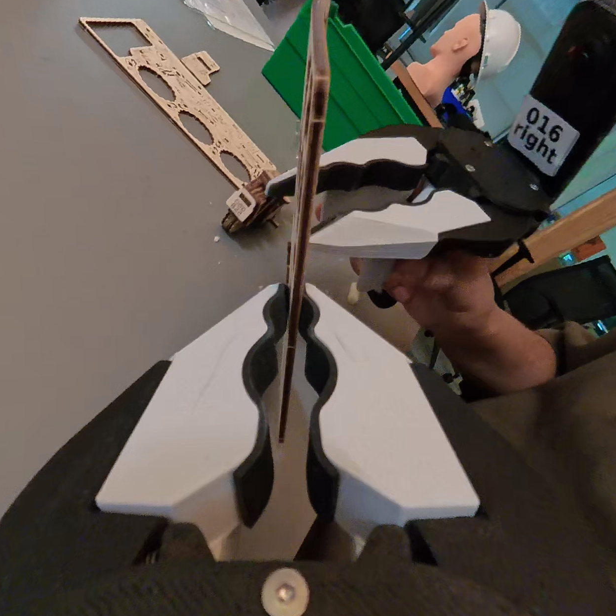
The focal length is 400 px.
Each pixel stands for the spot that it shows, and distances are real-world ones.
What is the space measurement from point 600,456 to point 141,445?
290 millimetres

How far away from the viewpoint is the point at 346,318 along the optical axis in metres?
0.112

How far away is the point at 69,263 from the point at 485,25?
6.016 feet

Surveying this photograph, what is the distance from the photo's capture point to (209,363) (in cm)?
9.2

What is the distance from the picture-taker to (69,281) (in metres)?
0.171

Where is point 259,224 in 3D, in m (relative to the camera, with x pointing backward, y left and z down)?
(-0.317, 0.039, -0.065)

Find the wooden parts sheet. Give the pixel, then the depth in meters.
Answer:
[313, 135], 0.089 meters

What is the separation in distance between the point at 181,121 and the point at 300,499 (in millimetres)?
286

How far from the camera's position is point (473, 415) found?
0.268ft

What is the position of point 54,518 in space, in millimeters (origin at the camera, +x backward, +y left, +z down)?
(-59, 40, 33)

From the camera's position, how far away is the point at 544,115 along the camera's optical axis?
8.86 inches

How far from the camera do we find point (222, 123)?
14.20 inches

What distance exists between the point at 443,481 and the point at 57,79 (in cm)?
28.6

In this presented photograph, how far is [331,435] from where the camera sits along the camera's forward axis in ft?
0.249

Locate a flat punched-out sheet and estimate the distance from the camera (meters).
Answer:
(176, 104), 0.317 meters

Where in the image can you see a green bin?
(336, 88)

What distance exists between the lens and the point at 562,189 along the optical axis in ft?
0.786
